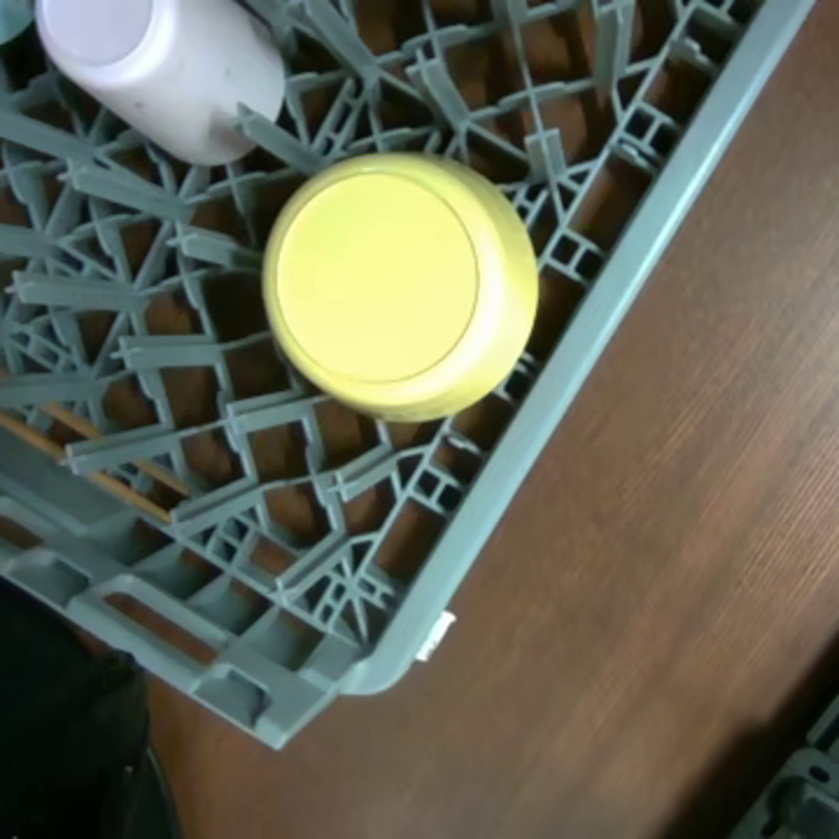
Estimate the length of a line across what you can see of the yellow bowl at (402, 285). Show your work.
Actual size ≈ 11.3 cm
Edges: (262, 288), (539, 288)
Size in the image = 539 − 262 = 277 px
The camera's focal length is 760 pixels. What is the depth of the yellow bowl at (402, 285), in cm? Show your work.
Depth = focal length × actual size ÷ size in the image = 760 × 11.3 ÷ 277 = 31.0 cm
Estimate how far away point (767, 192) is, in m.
0.362
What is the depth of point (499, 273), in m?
0.295
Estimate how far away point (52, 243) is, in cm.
38.8
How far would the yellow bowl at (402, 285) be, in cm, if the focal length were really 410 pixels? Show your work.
Depth = focal length × actual size ÷ size in the image = 410 × 11.3 ÷ 277 = 16.7 cm
